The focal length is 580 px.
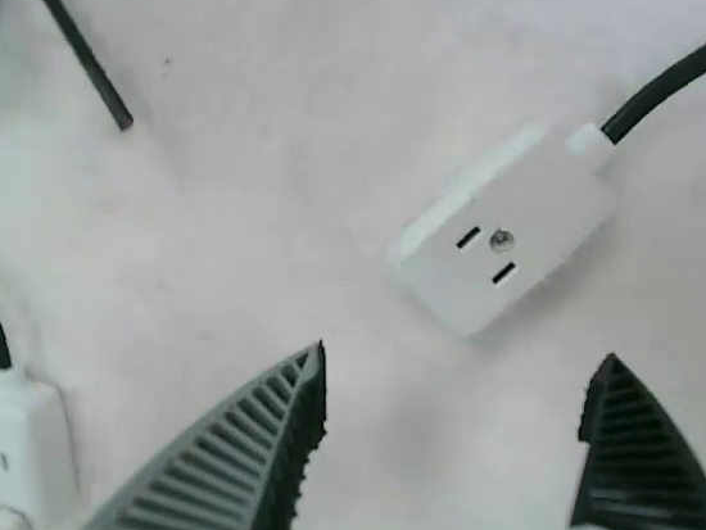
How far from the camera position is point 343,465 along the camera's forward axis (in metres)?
0.184

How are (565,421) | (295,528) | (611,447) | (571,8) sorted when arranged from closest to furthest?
1. (611,447)
2. (571,8)
3. (565,421)
4. (295,528)

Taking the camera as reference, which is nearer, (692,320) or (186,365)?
(692,320)

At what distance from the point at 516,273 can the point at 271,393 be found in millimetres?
69

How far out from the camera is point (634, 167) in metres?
0.144

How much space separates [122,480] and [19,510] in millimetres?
34

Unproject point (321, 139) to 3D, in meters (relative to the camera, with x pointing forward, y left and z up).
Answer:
(0.154, 0.008, 0.034)

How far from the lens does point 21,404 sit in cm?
18.6

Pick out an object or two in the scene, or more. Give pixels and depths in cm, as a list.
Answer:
- near-centre socket (507, 234): 14.0 cm

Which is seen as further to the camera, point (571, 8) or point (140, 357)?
point (140, 357)

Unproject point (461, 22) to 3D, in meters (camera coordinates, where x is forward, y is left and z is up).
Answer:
(0.141, -0.026, 0.059)

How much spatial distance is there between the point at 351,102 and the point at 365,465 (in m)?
0.110

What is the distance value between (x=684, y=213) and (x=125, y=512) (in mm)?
140

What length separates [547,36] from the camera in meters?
0.139

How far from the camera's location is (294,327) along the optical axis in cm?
17.3

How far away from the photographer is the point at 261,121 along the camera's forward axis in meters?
0.156

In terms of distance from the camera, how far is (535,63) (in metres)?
0.141

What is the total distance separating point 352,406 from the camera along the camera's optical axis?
177 mm
